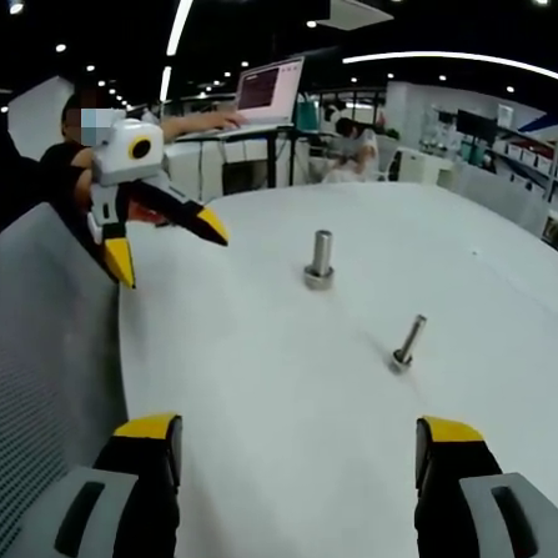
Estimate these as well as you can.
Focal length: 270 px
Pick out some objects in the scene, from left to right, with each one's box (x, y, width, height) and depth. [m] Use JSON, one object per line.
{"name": "silver laptop", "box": [180, 57, 125, 83], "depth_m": 0.693}
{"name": "metal bolt", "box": [305, 230, 30, 61], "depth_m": 0.304}
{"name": "metal bolt", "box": [389, 315, 38, 58], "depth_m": 0.213}
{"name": "black monitor", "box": [457, 110, 40, 32], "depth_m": 2.366}

